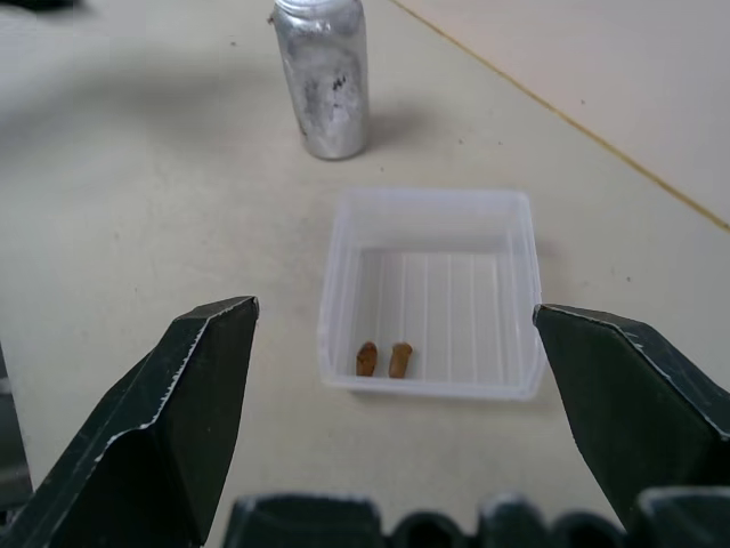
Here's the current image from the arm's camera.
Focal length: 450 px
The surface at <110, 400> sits 6 cm from the camera.
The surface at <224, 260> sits 28 cm from the camera.
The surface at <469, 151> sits 31 cm from the camera.
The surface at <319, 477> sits 21 cm from the camera.
